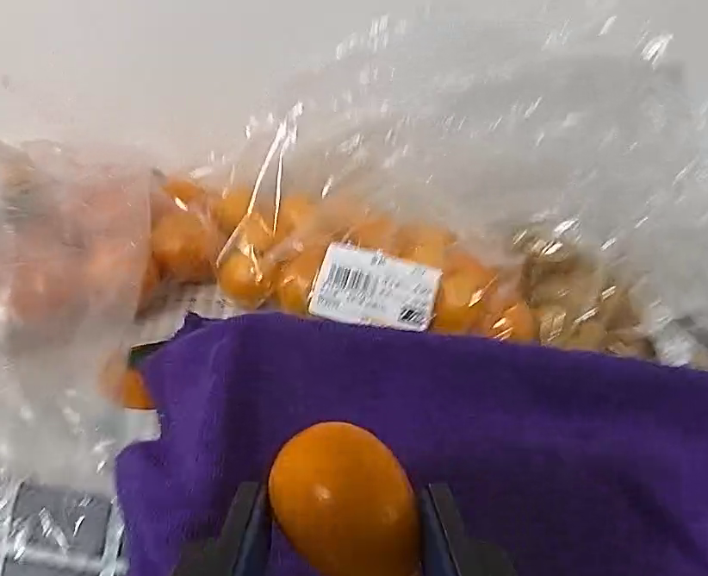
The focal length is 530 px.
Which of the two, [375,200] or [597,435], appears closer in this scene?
[597,435]

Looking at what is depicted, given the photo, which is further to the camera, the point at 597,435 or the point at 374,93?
the point at 374,93

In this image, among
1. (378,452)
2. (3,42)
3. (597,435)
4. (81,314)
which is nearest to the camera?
(378,452)

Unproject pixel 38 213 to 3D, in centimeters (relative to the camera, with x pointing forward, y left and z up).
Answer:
(20.9, 14.2, 3.8)

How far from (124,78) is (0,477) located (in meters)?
0.233

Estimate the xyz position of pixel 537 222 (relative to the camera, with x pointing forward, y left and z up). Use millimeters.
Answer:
(300, -107, 40)

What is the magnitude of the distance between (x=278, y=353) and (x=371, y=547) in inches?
4.22

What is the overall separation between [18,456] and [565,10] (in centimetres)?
36.3

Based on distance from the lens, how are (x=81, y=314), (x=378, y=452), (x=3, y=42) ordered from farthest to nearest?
(x=3, y=42)
(x=81, y=314)
(x=378, y=452)

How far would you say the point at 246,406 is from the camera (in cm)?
18.1

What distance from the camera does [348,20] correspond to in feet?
0.908

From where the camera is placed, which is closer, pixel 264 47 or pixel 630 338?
pixel 630 338

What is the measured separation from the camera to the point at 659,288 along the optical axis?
0.274 metres

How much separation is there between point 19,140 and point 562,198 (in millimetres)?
346

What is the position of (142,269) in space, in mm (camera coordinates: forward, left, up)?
(216, 91, 10)

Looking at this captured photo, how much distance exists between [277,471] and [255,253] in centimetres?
16.5

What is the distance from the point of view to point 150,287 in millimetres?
233

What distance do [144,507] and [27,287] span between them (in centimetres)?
10.9

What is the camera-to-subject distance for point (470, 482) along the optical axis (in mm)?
196

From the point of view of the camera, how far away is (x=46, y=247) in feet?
0.665

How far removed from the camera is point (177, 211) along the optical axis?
0.275 m

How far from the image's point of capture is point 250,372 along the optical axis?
0.622ft

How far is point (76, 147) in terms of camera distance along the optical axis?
0.291 metres
